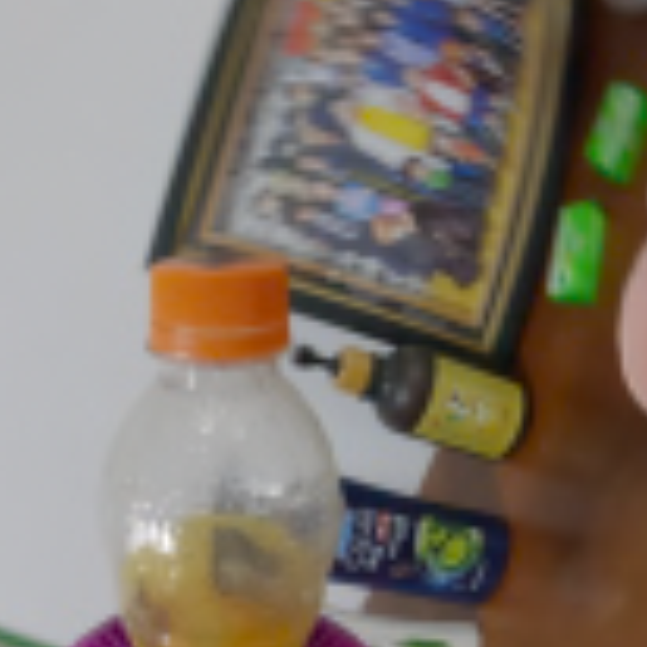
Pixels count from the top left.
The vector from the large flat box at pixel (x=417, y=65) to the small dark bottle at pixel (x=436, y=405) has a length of 31.7 cm.
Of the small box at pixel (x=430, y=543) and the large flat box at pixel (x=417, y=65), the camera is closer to the small box.
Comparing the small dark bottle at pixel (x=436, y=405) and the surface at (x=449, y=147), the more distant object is the surface at (x=449, y=147).
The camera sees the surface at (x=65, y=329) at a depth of 53.0 cm.
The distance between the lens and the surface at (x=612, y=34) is 42.6 cm.
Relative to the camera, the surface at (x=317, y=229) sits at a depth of 50.1 cm.
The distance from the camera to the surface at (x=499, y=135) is 48.9 cm.
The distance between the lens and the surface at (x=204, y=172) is 48.8 cm.
